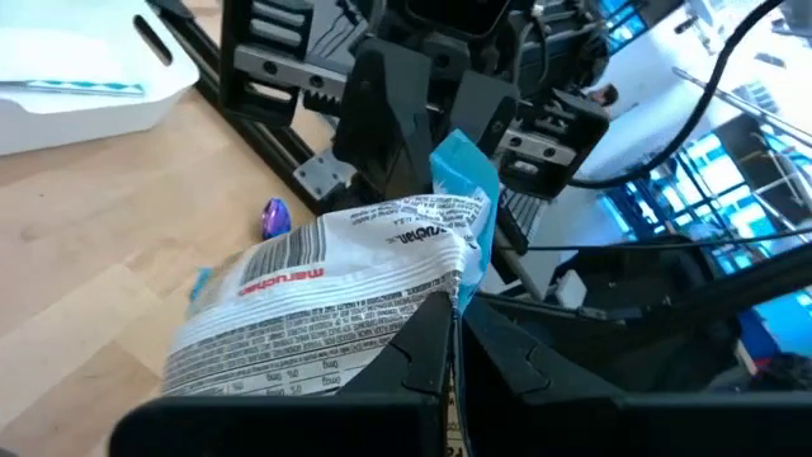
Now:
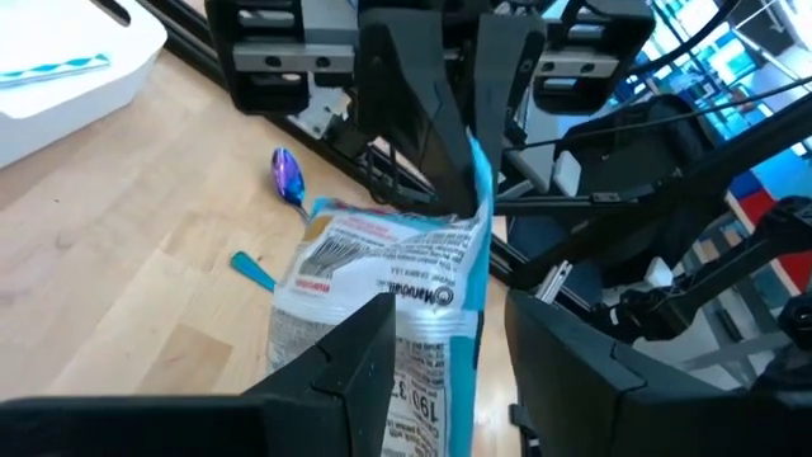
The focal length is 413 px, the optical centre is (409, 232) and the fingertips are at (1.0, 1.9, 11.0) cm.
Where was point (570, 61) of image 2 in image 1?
[535, 141]
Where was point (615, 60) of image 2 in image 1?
[574, 152]
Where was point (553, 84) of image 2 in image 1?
[521, 167]
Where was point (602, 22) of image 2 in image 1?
[567, 119]
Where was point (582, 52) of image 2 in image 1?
[547, 139]
